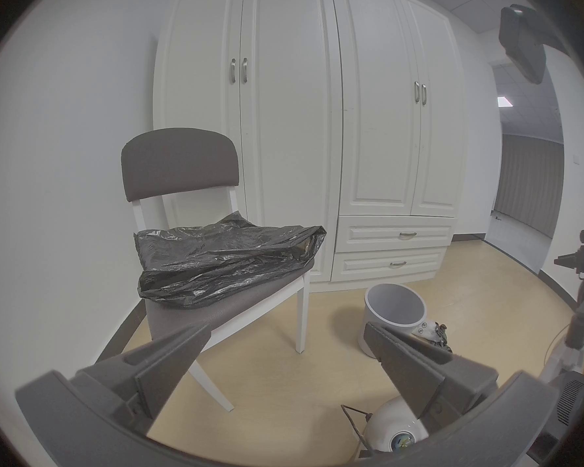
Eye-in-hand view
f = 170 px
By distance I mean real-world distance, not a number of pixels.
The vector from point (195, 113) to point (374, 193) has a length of 32.6 inches.
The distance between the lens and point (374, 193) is 28.3 inches.
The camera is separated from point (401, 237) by 31.5 inches.
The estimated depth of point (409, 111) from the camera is 22.8 inches.
